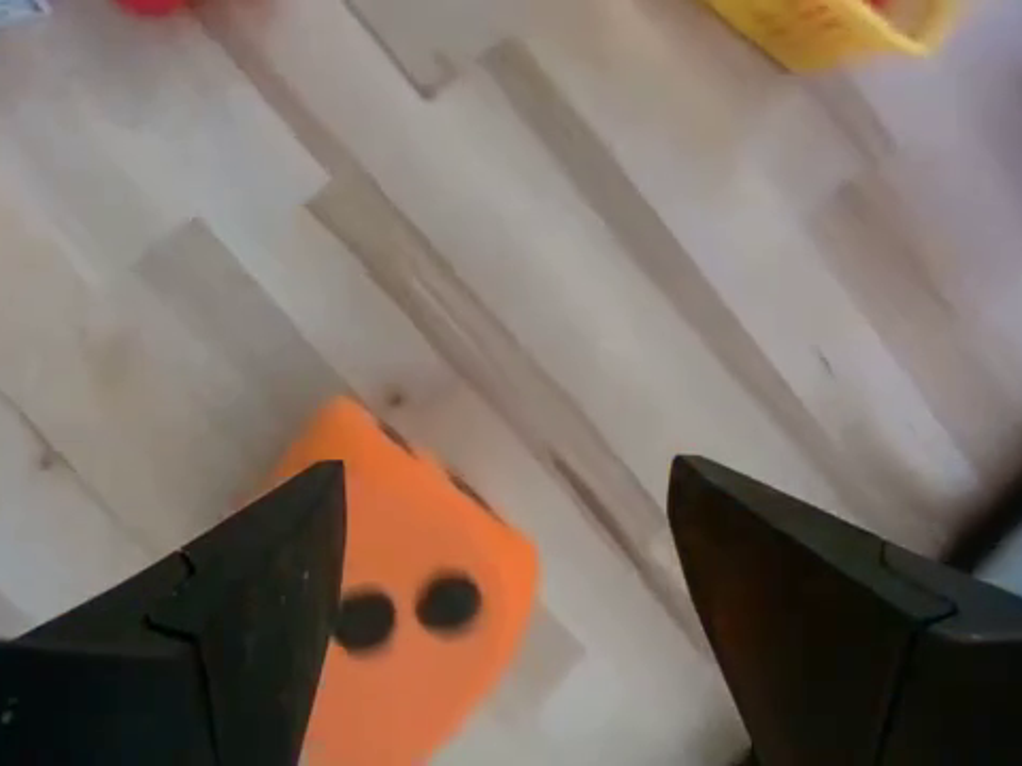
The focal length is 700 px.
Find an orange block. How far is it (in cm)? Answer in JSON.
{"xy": [441, 562], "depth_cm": 17.7}
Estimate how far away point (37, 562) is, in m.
0.236
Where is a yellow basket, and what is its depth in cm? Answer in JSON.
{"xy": [790, 35], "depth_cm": 24.9}
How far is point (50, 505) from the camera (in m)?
0.236
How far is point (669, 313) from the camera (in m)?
0.270
